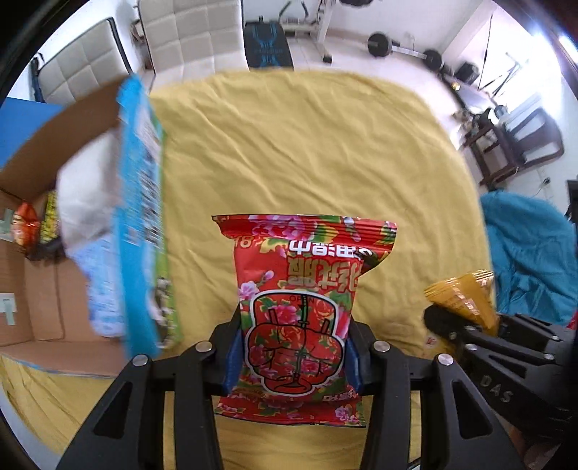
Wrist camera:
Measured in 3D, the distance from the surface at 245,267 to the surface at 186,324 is 130 millimeters.
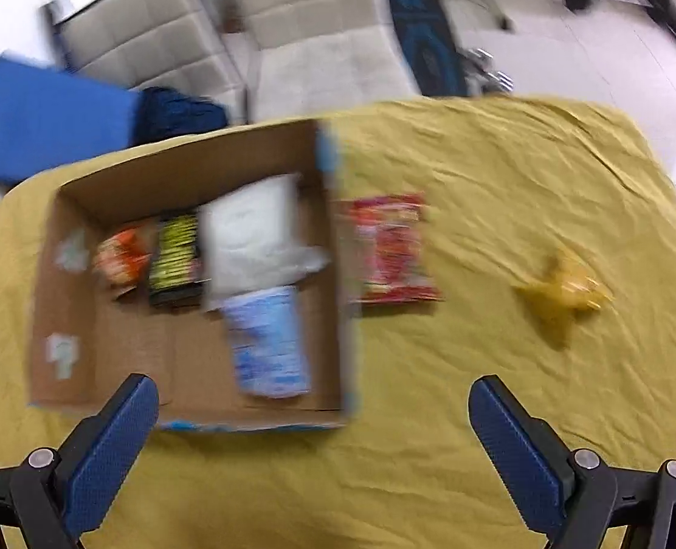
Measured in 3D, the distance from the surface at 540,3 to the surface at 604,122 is 1800 millimeters.
